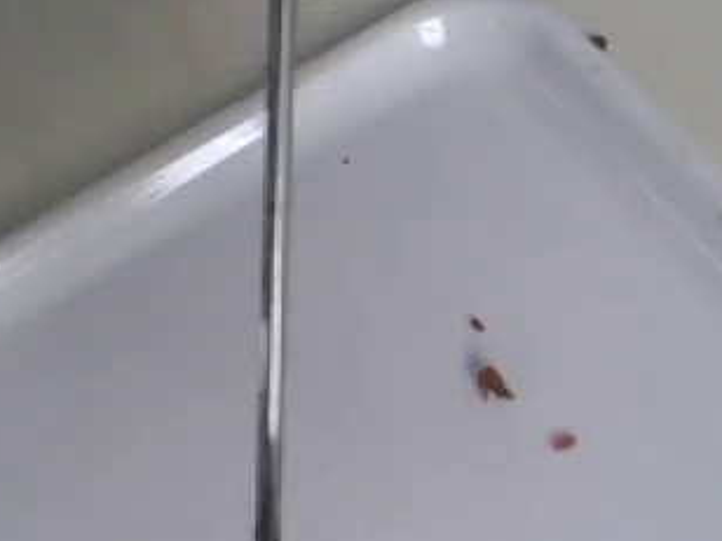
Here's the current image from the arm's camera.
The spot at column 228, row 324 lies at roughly 262 millimeters from the camera.
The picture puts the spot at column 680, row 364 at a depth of 238 millimeters.
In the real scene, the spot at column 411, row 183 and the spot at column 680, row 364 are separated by 74 millimeters, point to point.
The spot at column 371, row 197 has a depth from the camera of 274 millimeters.
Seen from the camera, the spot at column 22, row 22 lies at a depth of 329 millimeters.
